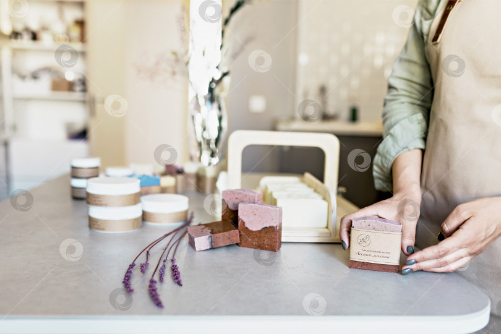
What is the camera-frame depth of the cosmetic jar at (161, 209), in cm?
97.0
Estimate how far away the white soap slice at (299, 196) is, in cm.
92.9
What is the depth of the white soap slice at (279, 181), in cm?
117.1
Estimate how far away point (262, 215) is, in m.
0.78
